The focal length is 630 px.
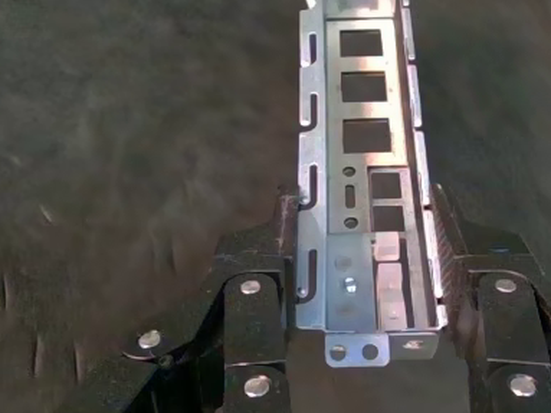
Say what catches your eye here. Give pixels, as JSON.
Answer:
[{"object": "container floor", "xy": [3, 111]}]

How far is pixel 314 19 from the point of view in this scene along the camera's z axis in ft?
0.649

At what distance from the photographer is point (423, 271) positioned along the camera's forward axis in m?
0.155

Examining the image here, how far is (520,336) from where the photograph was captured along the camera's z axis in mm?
105

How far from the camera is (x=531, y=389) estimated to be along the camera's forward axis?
0.309 ft

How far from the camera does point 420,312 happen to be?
149 millimetres

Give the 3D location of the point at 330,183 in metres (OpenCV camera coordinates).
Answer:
(0.015, -0.006, 0.169)

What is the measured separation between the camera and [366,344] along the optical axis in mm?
147

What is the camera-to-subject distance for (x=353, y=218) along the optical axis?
0.537 feet

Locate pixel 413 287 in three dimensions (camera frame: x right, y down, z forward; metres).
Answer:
(0.034, 0.020, 0.152)

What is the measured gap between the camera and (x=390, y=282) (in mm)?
154
